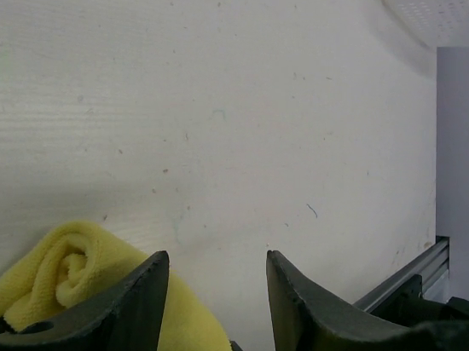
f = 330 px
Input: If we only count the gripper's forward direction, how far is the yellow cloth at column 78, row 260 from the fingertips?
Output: I'd say 0.2 inches.
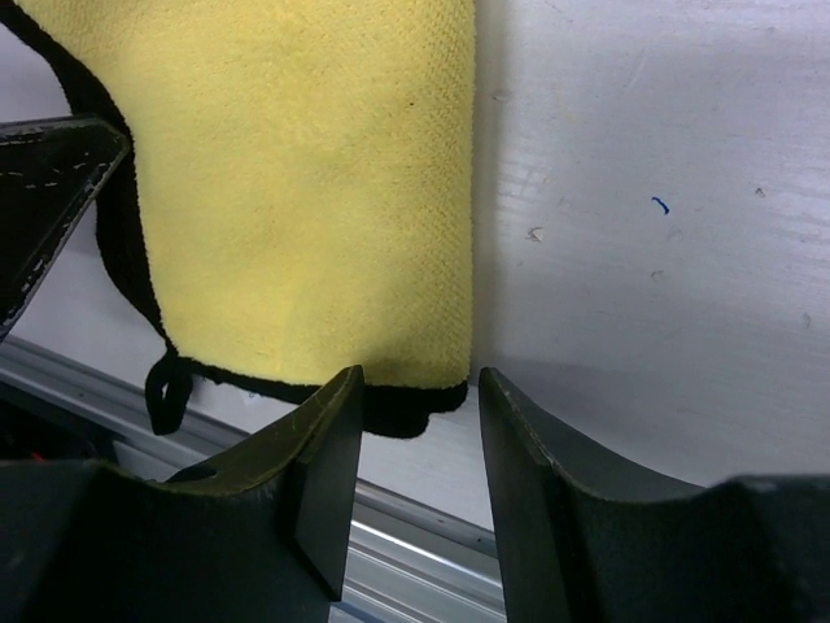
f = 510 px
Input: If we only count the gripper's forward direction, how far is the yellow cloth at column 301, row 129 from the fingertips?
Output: I'd say 1.7 inches.
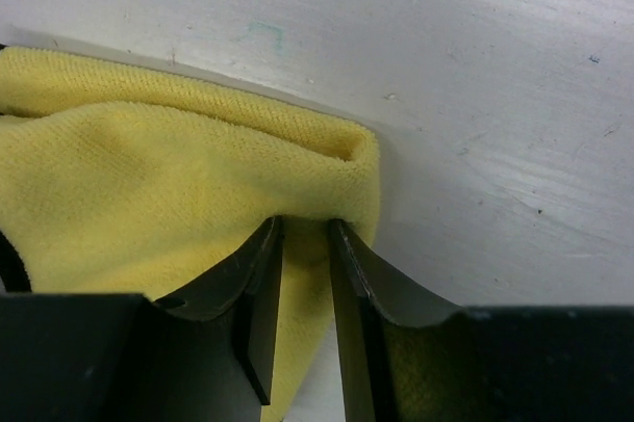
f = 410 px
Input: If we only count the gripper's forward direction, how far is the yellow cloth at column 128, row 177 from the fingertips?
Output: I'd say 0.5 inches.
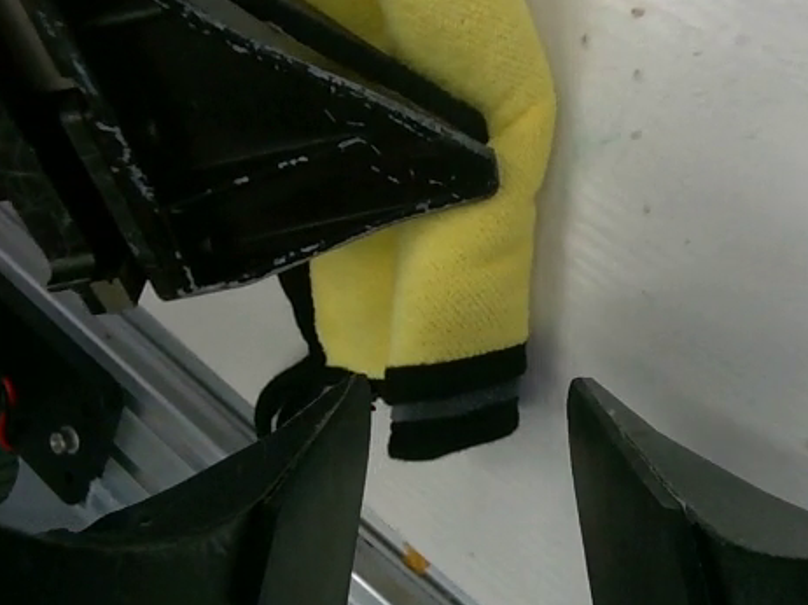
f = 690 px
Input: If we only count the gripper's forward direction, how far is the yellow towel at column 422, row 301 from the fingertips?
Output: I'd say 1.6 inches.
